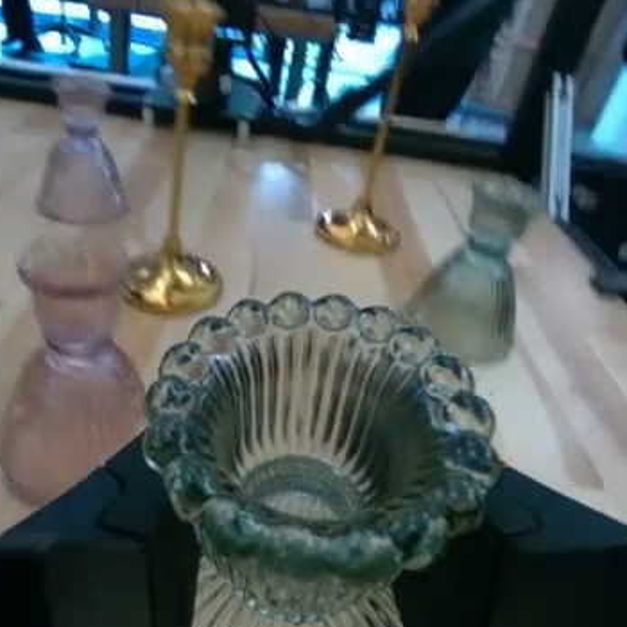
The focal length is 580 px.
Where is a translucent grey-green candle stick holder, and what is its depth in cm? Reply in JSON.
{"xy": [321, 425], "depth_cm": 9.6}
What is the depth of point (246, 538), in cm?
6.7
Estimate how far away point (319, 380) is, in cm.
9.3
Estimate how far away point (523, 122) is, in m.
0.662
